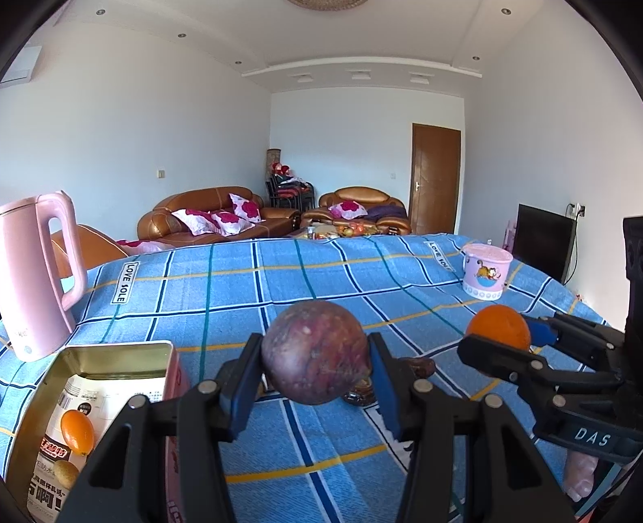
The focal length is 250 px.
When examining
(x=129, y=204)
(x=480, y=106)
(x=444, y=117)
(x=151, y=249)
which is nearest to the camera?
(x=151, y=249)

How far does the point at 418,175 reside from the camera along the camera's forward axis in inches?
155.02

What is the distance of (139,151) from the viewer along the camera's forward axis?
6.065ft

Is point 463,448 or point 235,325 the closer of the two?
point 463,448

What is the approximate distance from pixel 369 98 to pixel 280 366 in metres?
4.76

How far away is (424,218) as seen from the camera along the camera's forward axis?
4.12 metres

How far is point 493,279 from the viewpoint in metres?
0.37

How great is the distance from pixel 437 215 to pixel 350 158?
1.83 meters

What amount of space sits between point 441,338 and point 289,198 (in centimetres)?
390.3

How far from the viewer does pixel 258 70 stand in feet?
9.99

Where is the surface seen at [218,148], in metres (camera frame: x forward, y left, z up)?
(3.035, 1.445, 1.620)

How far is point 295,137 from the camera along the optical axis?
4219mm

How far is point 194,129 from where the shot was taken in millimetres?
2539

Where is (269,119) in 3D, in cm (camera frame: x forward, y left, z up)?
(417.7, 98.1, 275.6)

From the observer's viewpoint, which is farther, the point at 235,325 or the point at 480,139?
the point at 480,139

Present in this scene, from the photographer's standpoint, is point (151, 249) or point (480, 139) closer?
point (151, 249)

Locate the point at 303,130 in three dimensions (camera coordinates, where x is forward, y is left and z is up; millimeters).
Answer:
(4144, 323, 2444)

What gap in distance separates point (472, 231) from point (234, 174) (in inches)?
154.29

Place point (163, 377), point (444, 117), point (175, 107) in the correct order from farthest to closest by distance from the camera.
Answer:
point (444, 117) > point (175, 107) > point (163, 377)

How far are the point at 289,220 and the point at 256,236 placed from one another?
0.87 m

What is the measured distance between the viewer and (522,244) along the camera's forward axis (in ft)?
5.17

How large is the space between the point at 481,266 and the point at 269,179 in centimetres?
409.4

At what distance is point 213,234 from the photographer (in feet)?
6.82
